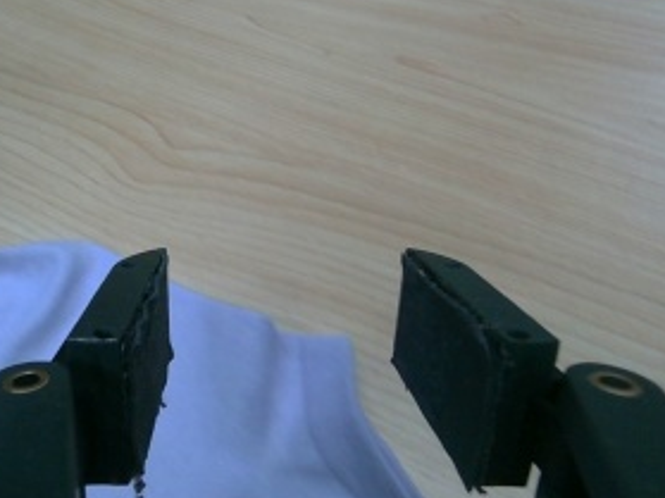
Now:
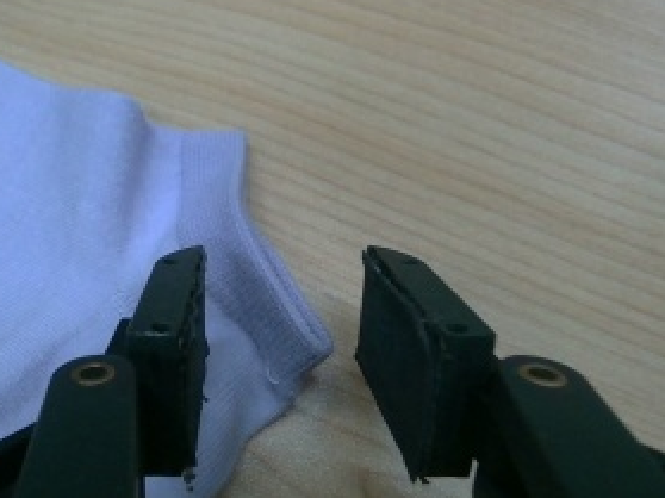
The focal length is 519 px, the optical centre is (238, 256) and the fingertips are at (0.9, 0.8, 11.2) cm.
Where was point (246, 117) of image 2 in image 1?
[347, 322]
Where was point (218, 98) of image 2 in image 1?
[322, 304]
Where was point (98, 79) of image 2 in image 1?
[228, 287]
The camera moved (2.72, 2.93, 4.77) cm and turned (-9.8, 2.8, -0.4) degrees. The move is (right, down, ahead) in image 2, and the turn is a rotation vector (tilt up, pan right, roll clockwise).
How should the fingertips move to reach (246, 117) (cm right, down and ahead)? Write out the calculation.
In image 1: (347, 322)
Lens distortion: small
Without the rotation = (347, 322) rotated by (9.8, -2.8, 0.4) degrees = (320, 233)
Shift in y = 233 − 117 = 116 px
Pixels from centre = 233 − 256 = -23 px
Depth = (focal length × move down − pixels from centre × move ahead) ÷ shift = (519 × 2.93 − (-23) × 4.77) ÷ 116 = (1520.67 − (-109.71)) ÷ 116 = 1630.38 ÷ 116 = 14.1 cm
Right of the camera = (x − centre x) × depth ÷ focal length = (246 − 238) × 14.1 ÷ 519 = 0.2 cm
Down from the camera = (y − centre y) × depth ÷ focal length = (117 − 256) × 14.1 ÷ 519 = -3.8 cm
Offset = (right, down, depth) − fingertips = (0.2, -3.8, 14.1) − (0.9, 0.8, 11.2) = (-0.7, -4.6, 2.9) cm
Would the fingertips close on that exact spot? no
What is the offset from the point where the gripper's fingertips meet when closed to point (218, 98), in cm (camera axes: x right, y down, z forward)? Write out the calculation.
In image 1: (322, 304)
Lens distortion: small
Without the rotation = (322, 304) rotated by (9.8, -2.8, 0.4) degrees = (296, 215)
Shift in y = 215 − 98 = 117 px
Pixels from centre = 215 − 256 = -41 px
Depth = (focal length × move down − pixels from centre × move ahead) ÷ shift = (519 × 2.93 − (-41) × 4.77) ÷ 117 = (1520.67 − (-195.57)) ÷ 117 = 1716.24 ÷ 117 = 14.7 cm
Right of the camera = (x − centre x) × depth ÷ focal length = (218 − 238) × 14.7 ÷ 519 = -0.6 cm
Down from the camera = (y − centre y) × depth ÷ focal length = (98 − 256) × 14.7 ÷ 519 = -4.5 cm
Offset = (right, down, depth) − fingertips = (-0.6, -4.5, 14.7) − (0.9, 0.8, 11.2) = (-1.5, -5.3, 3.5) cm
Would the fingertips close on that exact spot? no
